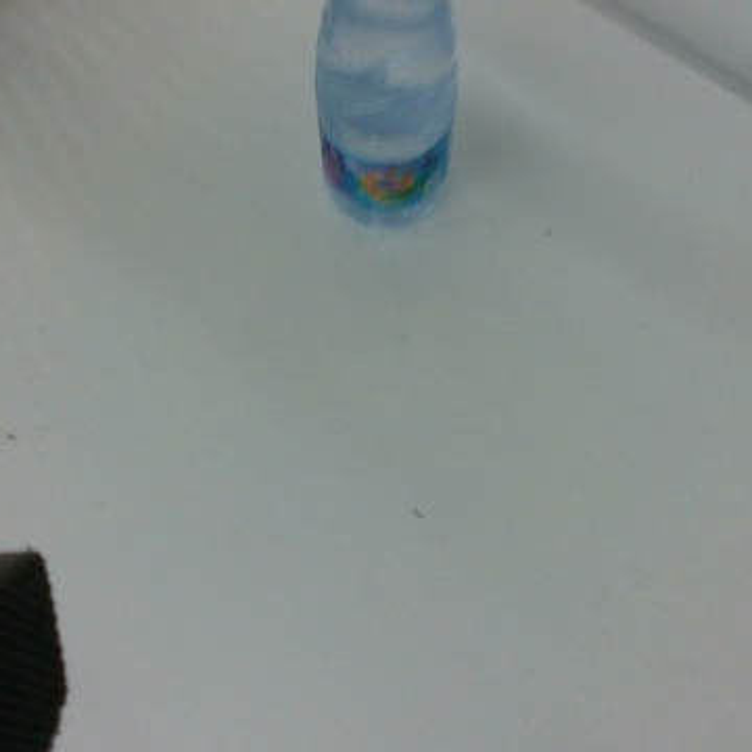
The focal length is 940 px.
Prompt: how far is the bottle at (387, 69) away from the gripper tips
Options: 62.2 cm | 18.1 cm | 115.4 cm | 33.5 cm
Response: 33.5 cm

